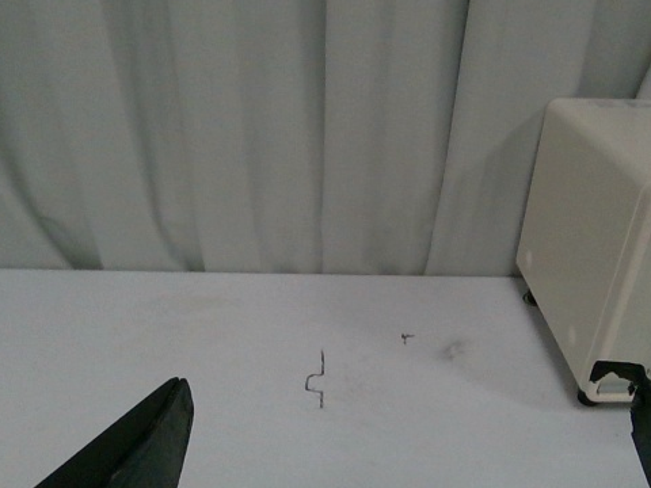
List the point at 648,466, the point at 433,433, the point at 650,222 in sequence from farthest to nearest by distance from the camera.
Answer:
the point at 433,433 → the point at 650,222 → the point at 648,466

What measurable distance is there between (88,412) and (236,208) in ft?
0.768

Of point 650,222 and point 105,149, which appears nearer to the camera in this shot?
point 650,222

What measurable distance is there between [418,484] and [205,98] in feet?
1.211

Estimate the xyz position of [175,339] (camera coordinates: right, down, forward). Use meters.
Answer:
(-0.139, 0.089, 0.507)

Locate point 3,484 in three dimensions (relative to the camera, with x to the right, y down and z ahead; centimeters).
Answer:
(-22.3, 16.7, 37.6)

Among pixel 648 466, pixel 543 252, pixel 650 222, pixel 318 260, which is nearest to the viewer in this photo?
pixel 648 466

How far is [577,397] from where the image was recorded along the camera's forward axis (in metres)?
0.430

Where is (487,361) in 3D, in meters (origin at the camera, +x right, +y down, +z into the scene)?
(0.145, 0.105, 0.474)

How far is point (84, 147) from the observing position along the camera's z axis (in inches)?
20.73

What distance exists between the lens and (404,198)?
549mm

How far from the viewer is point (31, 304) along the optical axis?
0.555m

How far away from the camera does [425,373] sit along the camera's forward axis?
1.519 feet

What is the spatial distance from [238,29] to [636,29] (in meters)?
0.347

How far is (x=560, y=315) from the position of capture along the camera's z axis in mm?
454

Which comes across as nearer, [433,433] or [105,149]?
[433,433]

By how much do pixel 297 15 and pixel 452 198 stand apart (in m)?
0.224

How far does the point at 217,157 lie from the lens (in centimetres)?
52.9

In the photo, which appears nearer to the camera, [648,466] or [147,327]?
[648,466]

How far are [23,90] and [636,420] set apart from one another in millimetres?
563

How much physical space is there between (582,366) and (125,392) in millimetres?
370

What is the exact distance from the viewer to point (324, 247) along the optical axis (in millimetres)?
584

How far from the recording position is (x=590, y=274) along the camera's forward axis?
0.398m
